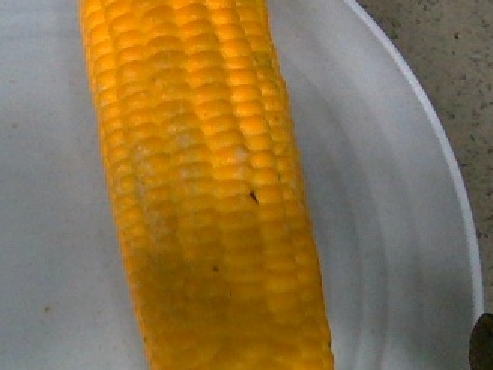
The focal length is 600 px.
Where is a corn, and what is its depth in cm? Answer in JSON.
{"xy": [199, 154], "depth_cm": 13.2}
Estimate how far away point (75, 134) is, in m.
0.178
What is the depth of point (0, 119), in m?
0.178
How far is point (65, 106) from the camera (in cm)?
18.0
